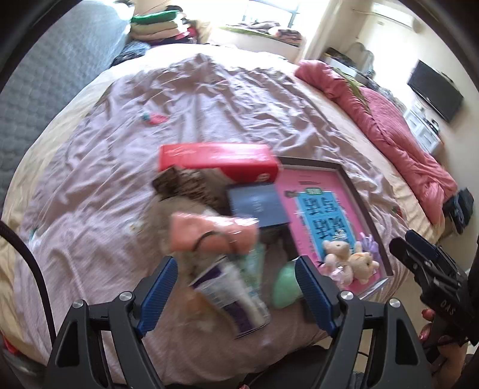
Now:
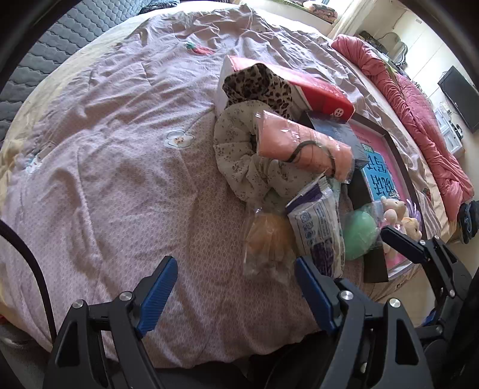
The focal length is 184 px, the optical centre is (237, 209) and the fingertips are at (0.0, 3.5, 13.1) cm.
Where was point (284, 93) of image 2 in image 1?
[197, 186]
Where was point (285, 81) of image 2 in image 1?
[195, 176]
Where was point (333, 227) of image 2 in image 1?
[238, 293]
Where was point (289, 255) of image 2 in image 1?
[207, 313]
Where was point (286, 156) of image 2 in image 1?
[190, 248]
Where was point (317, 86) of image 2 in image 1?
[238, 158]
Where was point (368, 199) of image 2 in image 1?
[296, 253]
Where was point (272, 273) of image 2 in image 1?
[198, 324]
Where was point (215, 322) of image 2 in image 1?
[167, 355]
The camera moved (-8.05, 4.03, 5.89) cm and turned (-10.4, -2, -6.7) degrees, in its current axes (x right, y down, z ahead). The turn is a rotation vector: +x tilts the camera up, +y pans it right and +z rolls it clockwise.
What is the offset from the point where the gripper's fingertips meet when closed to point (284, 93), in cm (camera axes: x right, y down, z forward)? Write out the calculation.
Match in image 1: (197, 186)
Lens distortion: too large to triangulate
Depth by eye: about 14.6 cm
Right of the camera: about 4.5 cm
Down from the camera: about -11.0 cm
From the fingertips = (right, down, depth) - fingertips = (4.5, -11.0, 14.6) - (0.0, 3.5, 13.1) = (4.5, -14.5, 1.5) cm
Is that point where the fingertips would close? no
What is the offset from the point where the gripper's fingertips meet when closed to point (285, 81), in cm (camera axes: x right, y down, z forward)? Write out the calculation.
Match in image 1: (195, 176)
Lens distortion: too large to triangulate
Depth by eye: about 13.9 cm
Right of the camera: about 4.5 cm
Down from the camera: about -12.1 cm
From the fingertips = (right, down, depth) - fingertips = (4.5, -12.1, 13.9) - (0.0, 3.5, 13.1) = (4.5, -15.6, 0.8) cm
Is that point where the fingertips would close? no
